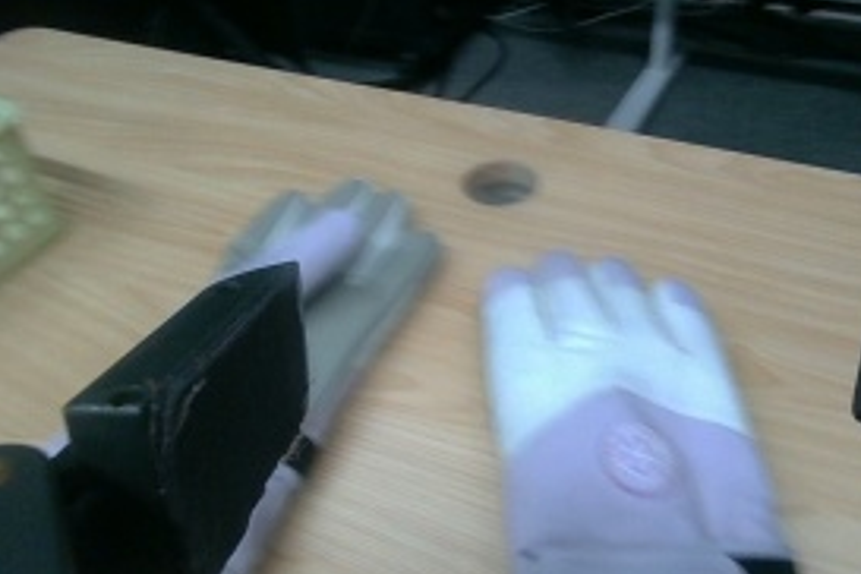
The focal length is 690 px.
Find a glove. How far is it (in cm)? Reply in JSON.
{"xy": [651, 556], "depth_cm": 22.6}
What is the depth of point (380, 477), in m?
0.30
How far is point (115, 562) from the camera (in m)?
0.07
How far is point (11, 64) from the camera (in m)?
0.60
